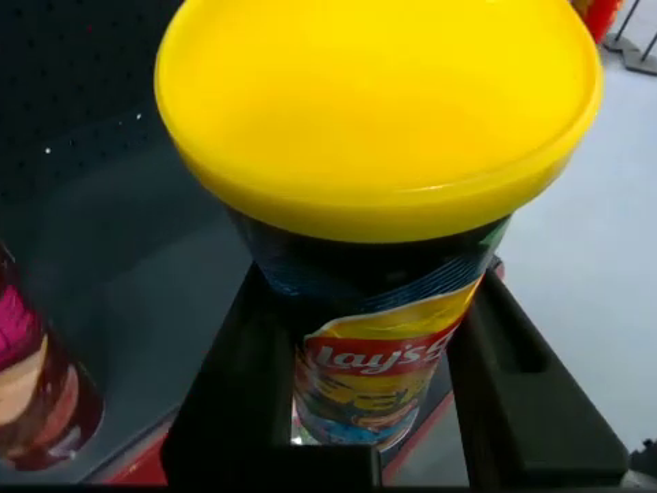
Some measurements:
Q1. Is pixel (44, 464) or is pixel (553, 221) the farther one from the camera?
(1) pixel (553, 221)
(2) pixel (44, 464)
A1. (1) pixel (553, 221)

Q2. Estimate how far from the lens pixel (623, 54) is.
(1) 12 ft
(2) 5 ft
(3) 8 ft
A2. (3) 8 ft

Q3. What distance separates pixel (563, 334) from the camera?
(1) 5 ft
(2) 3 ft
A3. (1) 5 ft

